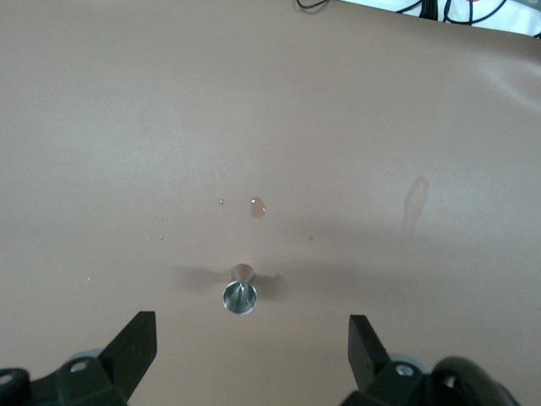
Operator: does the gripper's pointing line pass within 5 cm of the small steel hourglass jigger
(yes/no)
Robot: No
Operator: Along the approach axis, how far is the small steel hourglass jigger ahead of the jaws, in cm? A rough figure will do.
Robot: 30 cm
